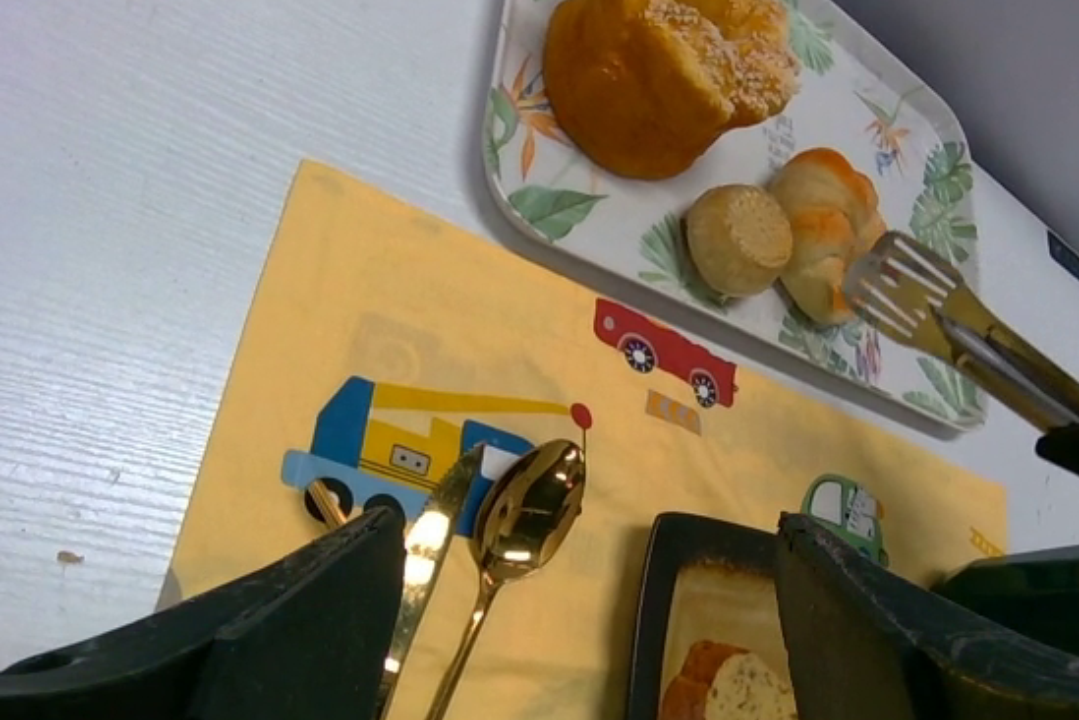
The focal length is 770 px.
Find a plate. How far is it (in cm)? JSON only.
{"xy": [861, 105], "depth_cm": 60.2}
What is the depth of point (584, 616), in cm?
36.0
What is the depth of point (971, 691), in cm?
6.8
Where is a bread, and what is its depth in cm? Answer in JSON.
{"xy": [665, 56], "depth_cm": 35.7}
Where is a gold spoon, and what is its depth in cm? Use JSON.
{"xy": [531, 508], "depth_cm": 32.6}
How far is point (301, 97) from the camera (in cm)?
33.1
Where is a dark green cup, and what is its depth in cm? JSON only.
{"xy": [1076, 600], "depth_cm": 43.6}
